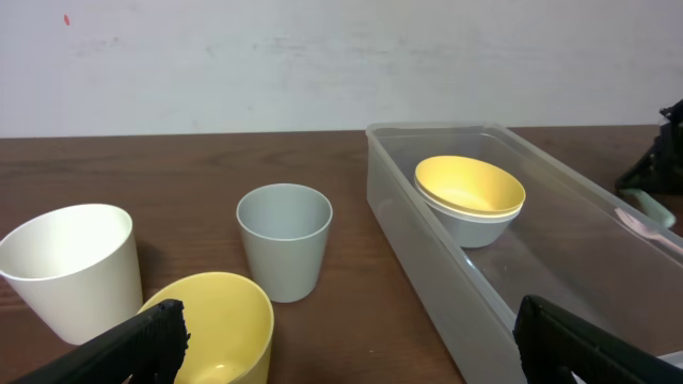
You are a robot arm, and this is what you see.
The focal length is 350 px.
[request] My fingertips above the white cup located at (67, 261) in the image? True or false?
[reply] False.
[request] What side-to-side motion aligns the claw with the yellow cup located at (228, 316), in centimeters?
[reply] Left by 7.7 centimeters.
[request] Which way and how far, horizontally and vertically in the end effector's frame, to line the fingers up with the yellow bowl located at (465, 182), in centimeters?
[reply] Right by 14.8 centimeters / down by 10.2 centimeters.
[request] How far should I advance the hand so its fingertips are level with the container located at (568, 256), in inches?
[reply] 8.5 inches.
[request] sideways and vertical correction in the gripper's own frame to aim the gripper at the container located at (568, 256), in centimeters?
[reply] Right by 22.8 centimeters / down by 14.0 centimeters.
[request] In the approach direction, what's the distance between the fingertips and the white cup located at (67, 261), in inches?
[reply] 5.8 inches.
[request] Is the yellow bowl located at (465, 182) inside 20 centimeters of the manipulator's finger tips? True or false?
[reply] False.
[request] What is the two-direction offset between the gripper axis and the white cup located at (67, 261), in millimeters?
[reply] Left by 216 millimeters / down by 95 millimeters.
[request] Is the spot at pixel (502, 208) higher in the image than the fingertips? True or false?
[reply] True.
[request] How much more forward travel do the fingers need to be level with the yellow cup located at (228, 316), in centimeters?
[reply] 10.1 centimeters.
